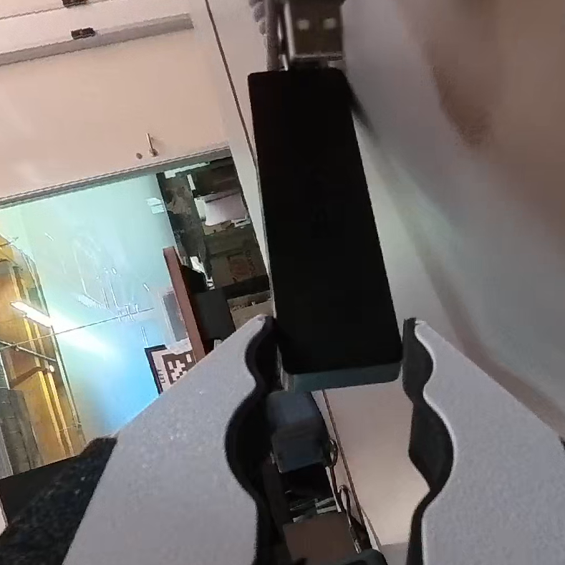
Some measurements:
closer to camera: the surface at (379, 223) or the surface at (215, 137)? the surface at (379, 223)
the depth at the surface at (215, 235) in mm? 4341 mm
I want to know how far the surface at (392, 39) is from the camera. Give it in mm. 152 mm
